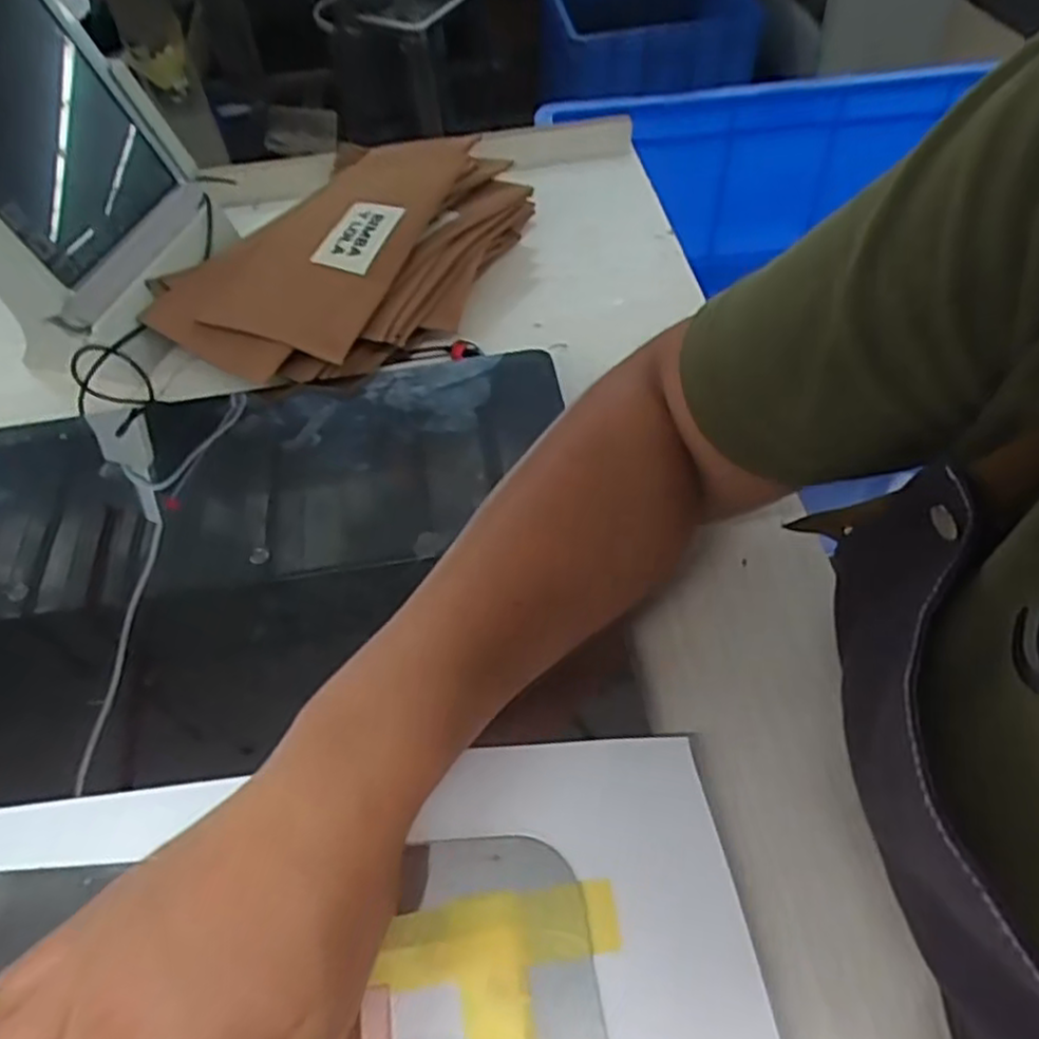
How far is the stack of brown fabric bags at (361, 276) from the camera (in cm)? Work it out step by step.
Endpoints: (202, 361), (507, 161)
Physical span ≈ 25.3 cm
Span in pixels = √((507 − 202)² + (361 − 161)²) = 365 px
Focal length ≈ 760 px
Distance = focal length × physical span ÷ span in pixels = 760 × 25.3 ÷ 365 = 52.7 cm
